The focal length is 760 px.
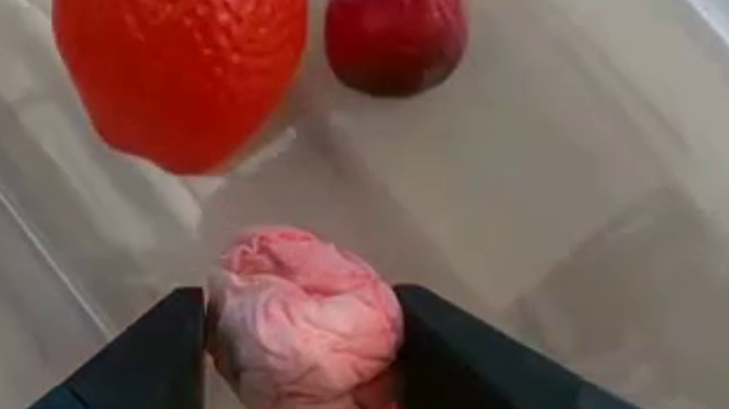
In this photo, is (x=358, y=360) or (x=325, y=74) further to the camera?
(x=325, y=74)

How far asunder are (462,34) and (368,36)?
0.057ft

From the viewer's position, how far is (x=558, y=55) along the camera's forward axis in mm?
146

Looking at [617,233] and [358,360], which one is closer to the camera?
[358,360]

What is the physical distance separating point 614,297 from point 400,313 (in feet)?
0.202

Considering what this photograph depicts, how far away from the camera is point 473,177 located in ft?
0.478

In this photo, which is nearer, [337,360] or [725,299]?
[337,360]

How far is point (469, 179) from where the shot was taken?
0.146 m

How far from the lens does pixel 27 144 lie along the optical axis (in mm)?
140

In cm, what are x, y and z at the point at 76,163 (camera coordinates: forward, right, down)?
(14.1, -5.6, -0.8)

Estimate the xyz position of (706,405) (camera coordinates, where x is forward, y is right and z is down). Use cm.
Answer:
(14.9, 6.0, 3.6)

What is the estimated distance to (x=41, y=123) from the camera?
140mm

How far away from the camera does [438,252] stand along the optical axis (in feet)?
0.477

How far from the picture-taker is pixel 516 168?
14.6 centimetres

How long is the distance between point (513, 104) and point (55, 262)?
0.300 feet

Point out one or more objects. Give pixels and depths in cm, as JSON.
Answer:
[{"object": "pink raspberry", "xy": [306, 327], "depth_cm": 9.6}, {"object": "red strawberry", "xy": [182, 31], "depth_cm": 11.1}, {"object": "dark cherry", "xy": [396, 22], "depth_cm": 13.5}]

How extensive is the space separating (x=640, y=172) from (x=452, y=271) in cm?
3.8

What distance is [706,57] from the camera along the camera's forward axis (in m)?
0.148
